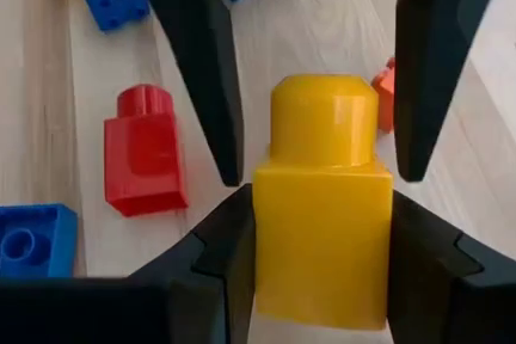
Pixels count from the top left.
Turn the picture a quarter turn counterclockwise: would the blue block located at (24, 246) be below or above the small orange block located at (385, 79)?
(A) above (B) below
(B)

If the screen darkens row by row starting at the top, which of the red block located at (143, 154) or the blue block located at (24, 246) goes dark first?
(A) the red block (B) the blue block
(A)

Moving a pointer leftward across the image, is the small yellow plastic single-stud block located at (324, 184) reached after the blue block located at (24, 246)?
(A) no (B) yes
(A)

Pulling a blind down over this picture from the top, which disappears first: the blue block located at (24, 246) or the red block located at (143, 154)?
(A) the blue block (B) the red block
(B)

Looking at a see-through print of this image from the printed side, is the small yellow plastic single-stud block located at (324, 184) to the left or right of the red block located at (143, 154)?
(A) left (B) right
(B)

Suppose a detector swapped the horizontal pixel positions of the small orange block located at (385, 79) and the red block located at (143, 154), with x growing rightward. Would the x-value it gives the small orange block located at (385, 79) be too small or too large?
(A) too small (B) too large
(A)

